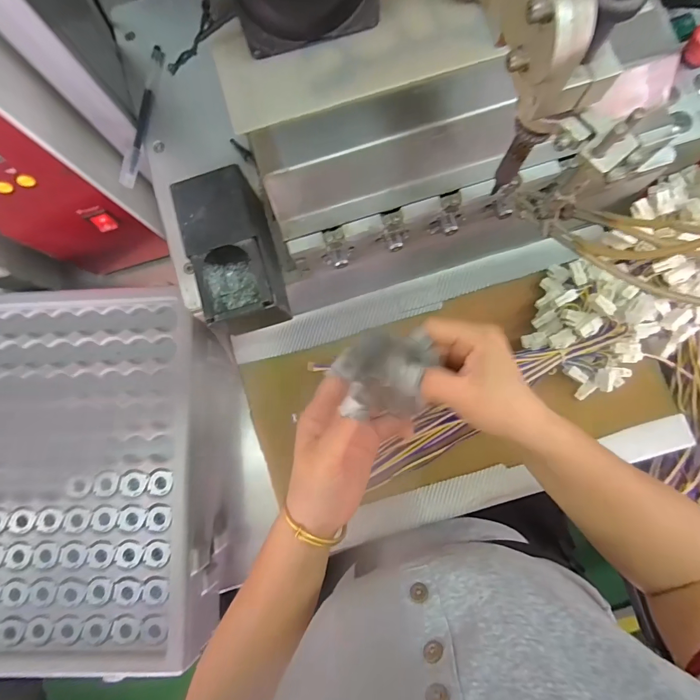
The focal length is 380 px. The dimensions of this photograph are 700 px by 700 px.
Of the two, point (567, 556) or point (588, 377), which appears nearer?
point (588, 377)

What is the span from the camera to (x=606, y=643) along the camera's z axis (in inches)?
7.41

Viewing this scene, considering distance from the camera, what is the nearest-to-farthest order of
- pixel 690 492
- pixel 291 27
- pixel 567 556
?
pixel 291 27
pixel 690 492
pixel 567 556

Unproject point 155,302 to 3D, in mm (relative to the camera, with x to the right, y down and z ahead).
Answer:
(-231, -57, 451)

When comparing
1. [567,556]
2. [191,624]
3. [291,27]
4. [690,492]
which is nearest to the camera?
[291,27]

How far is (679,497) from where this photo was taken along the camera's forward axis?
0.27 metres

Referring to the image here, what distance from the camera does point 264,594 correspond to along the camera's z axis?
287 millimetres

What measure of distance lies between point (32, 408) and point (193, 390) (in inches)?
7.44

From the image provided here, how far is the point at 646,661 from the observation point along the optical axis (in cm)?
17.7

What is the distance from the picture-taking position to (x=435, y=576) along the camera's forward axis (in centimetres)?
25.3

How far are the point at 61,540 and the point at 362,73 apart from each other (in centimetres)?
52.9

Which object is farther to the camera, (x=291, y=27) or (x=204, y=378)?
(x=204, y=378)

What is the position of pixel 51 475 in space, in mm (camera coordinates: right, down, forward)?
(-331, 140, 420)

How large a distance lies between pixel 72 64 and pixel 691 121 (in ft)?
1.74

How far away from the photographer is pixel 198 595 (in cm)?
40.0

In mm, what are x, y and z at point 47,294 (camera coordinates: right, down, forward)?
(-413, -76, 516)

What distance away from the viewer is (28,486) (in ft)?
1.38

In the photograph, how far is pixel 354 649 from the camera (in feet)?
0.75

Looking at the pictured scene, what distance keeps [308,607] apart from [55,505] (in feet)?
1.03

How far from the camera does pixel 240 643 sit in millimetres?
288

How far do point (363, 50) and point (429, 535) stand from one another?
468 mm

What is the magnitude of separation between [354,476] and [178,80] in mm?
397

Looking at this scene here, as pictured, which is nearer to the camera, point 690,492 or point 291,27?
point 291,27
